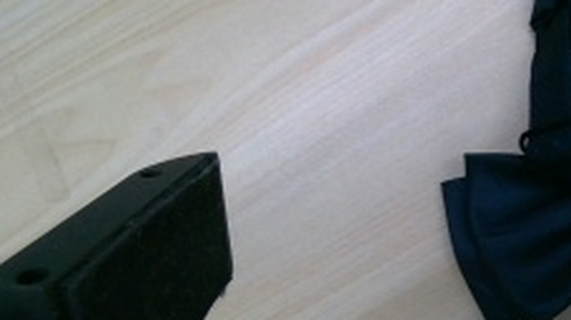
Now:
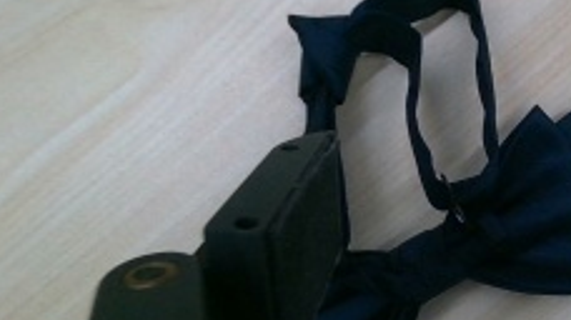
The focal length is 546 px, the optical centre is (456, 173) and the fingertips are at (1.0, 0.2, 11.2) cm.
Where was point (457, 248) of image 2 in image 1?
out of view
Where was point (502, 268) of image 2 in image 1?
out of view
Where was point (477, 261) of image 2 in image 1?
out of view
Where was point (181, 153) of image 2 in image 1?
[414, 64]
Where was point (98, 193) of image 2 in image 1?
[338, 90]
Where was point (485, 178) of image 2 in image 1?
out of view
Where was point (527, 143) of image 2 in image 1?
out of view
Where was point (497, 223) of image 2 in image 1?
out of view
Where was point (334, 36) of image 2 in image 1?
out of view
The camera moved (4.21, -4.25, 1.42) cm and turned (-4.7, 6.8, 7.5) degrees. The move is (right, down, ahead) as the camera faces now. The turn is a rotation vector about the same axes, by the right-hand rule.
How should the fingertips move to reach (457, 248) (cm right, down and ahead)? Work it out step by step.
Match in image 1: out of view, so can't triangulate
Depth ≈ 14.3 cm
Right of the camera = (x - centre x) × depth / focal length = (457 - 456) × 14.3 / 546 = 0.0 cm
Down from the camera = (y - centre y) × depth / focal length = (248 - 173) × 14.3 / 546 = 2.0 cm
Offset = (right, down, depth) - fingertips = (0.0, 2.0, 14.3) - (1.0, 0.2, 11.2) = (-1.0, 1.8, 3.1) cm
Between the fingers? no
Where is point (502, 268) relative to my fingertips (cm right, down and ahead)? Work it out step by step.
Match in image 1: out of view, so can't triangulate
Depth ≈ 14.9 cm
Right of the camera = (x - centre x) × depth / focal length = (502 - 456) × 14.9 / 546 = 1.3 cm
Down from the camera = (y - centre y) × depth / focal length = (268 - 173) × 14.9 / 546 = 2.6 cm
Offset = (right, down, depth) - fingertips = (1.3, 2.6, 14.9) - (1.0, 0.2, 11.2) = (0.3, 2.4, 3.7) cm
Between the fingers? no
